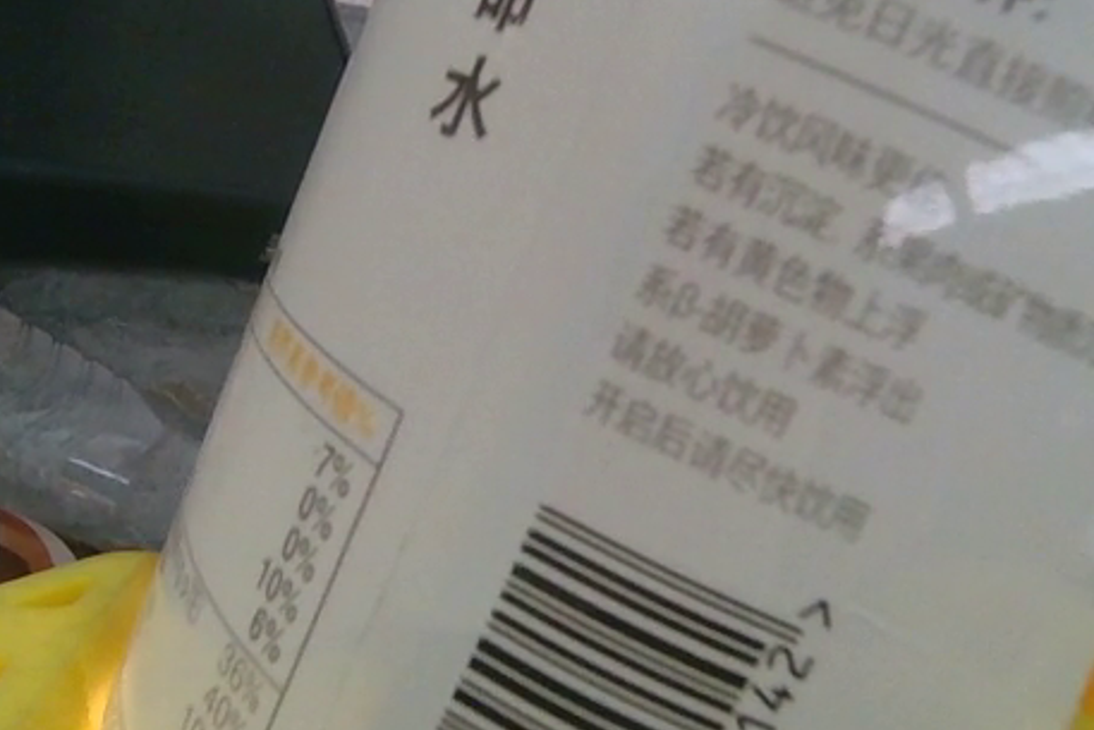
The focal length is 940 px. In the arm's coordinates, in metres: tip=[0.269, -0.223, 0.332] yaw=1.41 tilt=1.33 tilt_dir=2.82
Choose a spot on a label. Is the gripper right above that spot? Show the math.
Label: pixel (736, 199)
Going straight down, the gripper lands at: (496, 601)
Offset right in the image ≈ -0.018 m (measured parallel to the ground, though from here the point appears right of the landing spot)
Offset up in the image ≈ -0.006 m (measured parallel to the ground, though from here the point appears above the landing spot)
Image right, in the arm's axes = (cos(yaw), sin(yaw)) = (cos(1.41), sin(1.41)) = (0.160, 0.987)
Image up, in the arm's axes = (-sin(yaw), cos(yaw)) = (-0.987, 0.160)
Move = offset right * image right + offset up * image up = -0.018 * (0.160, 0.987) + (-0.006) * (-0.987, 0.160) = (0.003, -0.019) m
Target = tip + move = (0.269, -0.223) + (0.003, -0.019) = (0.272, -0.242) m
Distance to move = sqrt(0.003^2 + (-0.019)^2) = 0.019 m
Lined up (within 0.02 m)? 0.019 < 0.02, so yes
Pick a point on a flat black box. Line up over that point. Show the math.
Flat black box: pixel (41, 80)
Going straight down, the gripper lands at: (496, 601)
Offset right in the image ≈ -0.099 m
Offset up in the image ≈ 0.331 m
Image right, in the arm's axes = (cos(yaw), sin(yaw)) = (cos(1.41), sin(1.41)) = (0.160, 0.987)
Image up, in the arm's axes = (-sin(yaw), cos(yaw)) = (-0.987, 0.160)
Move = offset right * image right + offset up * image up = -0.099 * (0.160, 0.987) + 0.331 * (-0.987, 0.160) = (-0.343, -0.045) m
Target = tip + move = (0.269, -0.223) + (-0.343, -0.045) = (-0.074, -0.268) m
Distance to move = sqrt((-0.343)^2 + (-0.045)^2) = 0.346 m
Lined up before the move (within 0.02 m)? 0.346 >= 0.02, so no
